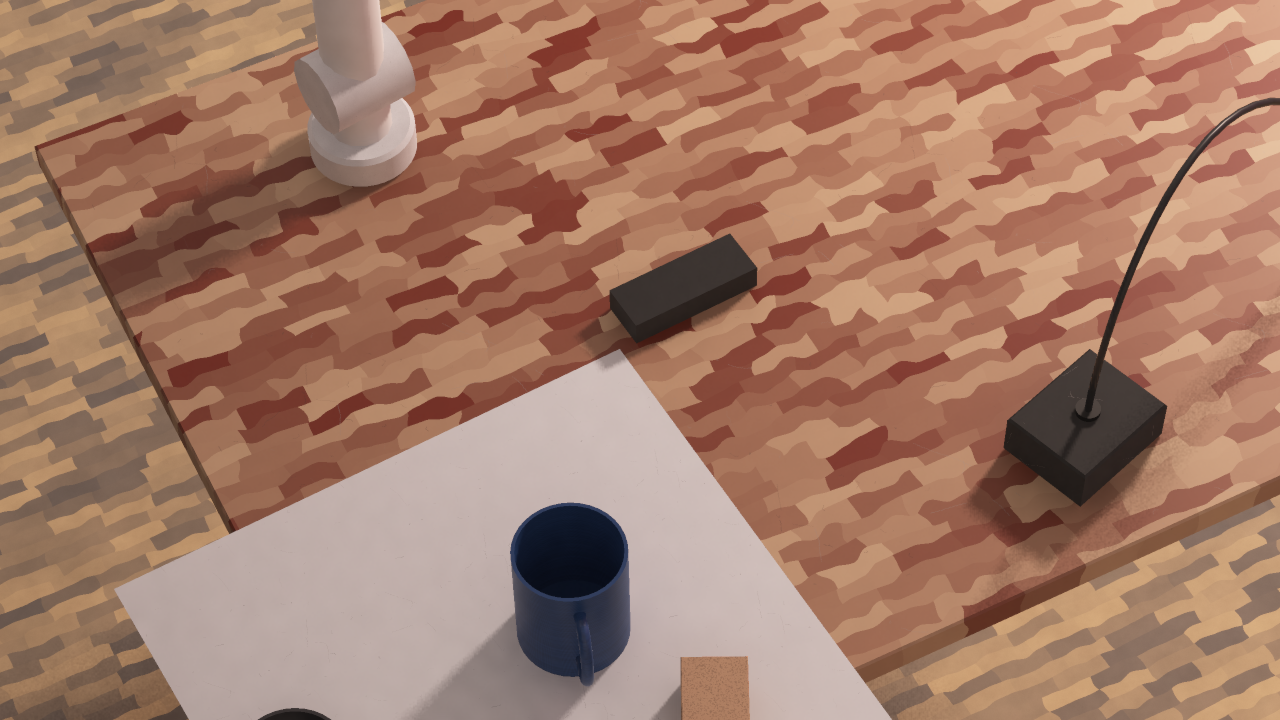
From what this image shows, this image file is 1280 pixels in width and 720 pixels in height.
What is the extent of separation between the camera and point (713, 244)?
2.656 m

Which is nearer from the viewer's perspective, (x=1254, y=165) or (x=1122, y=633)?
(x=1254, y=165)

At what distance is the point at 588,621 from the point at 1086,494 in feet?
1.427

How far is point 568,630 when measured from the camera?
237.3 cm

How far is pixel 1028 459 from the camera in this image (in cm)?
253.3

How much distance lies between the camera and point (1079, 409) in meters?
2.518

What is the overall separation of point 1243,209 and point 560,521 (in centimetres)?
70.7

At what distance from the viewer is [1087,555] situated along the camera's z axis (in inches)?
98.03

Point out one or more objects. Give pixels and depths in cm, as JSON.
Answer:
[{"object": "mug", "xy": [571, 568], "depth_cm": 246.3}]

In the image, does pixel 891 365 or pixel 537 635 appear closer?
pixel 537 635

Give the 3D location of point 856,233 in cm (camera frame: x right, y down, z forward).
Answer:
(18.8, -11.0, 269.3)

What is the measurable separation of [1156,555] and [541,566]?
114.3 centimetres

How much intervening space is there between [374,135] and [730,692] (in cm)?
63.9

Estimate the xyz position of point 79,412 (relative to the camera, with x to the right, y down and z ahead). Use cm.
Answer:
(-63.8, 6.0, 352.6)

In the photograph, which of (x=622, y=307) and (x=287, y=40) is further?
(x=287, y=40)

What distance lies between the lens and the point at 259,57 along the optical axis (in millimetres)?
3850

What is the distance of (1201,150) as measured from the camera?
7.849ft

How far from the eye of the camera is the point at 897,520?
251.3 cm
